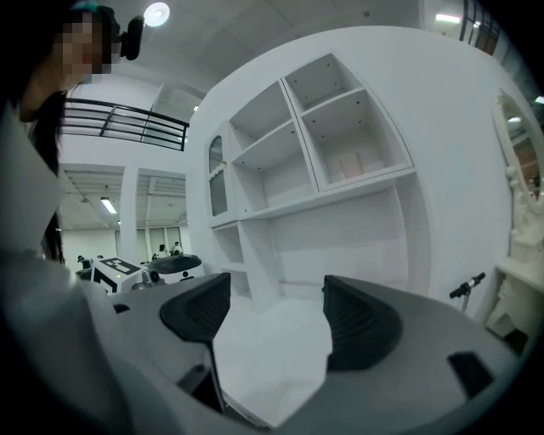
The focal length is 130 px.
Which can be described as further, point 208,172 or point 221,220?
point 208,172

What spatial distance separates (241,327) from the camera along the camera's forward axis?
1.556 ft

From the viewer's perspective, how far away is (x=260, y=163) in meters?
0.722

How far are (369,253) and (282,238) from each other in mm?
463

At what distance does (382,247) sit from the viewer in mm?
456

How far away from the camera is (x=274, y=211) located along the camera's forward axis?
52.8cm

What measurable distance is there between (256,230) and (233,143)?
0.534 metres

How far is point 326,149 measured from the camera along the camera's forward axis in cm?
58.4

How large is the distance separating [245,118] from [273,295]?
1.095 metres

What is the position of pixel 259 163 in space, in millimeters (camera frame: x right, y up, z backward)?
(-86, 308, -721)

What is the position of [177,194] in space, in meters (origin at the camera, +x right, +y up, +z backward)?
(-2.558, 0.550, -2.898)

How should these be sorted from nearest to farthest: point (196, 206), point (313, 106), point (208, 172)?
point (313, 106)
point (208, 172)
point (196, 206)

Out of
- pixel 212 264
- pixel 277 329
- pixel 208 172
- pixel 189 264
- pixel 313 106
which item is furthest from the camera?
pixel 212 264

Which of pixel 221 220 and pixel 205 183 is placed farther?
pixel 205 183

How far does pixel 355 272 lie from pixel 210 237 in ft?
4.373

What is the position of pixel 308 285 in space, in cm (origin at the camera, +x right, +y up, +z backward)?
(19.4, -38.8, -65.5)

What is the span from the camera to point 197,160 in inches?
61.46

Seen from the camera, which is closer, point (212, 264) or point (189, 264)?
point (189, 264)

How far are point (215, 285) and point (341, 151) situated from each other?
0.693 m

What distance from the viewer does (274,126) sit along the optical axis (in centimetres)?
76.2

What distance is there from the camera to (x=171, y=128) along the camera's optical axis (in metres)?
1.862

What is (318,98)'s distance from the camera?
1.890 ft

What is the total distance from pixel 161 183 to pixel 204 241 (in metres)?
2.098
